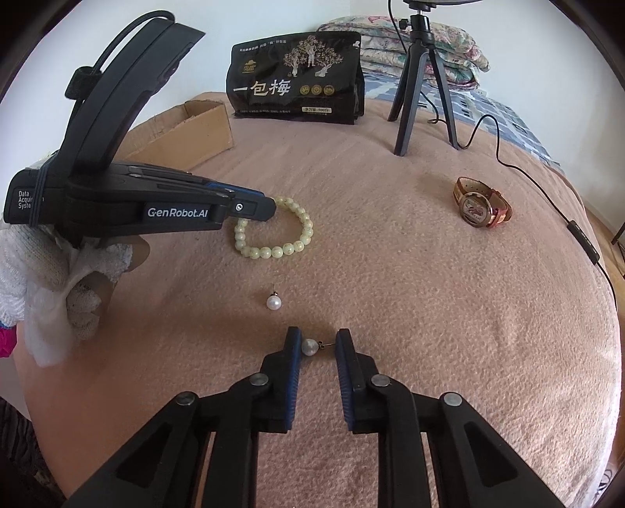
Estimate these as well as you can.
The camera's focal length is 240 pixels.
Looking at this photo, what's the depth of point <243, 160>? Reply in plain English.
Answer:
The range from the camera to point <243, 160> is 24.8 cm.
Find the distance between point <338, 413> and the camera. Reply in plain English.
Answer:
The image puts point <338, 413> at a depth of 10.4 cm.
Need to know if point <456, 299> is further from the camera than point <504, 202>. Yes or no?
Answer:
no
distance camera point <430, 317>
Reply in plain English.
Answer:
From where the picture was taken, point <430, 317> is about 12.9 cm away.
the depth at point <358, 376>? Reply in plain English.
Answer:
The estimated depth of point <358, 376> from the camera is 7.6 cm.
Report the depth value at point <174, 201>. Reply in plain English.
Answer:
The distance between the lens and point <174, 201> is 8.1 cm.
Find the distance between point <243, 160> and point <358, 376>. Reply in plain English.
Answer:
Going straight from point <243, 160> to point <358, 376> covers 25.6 cm.
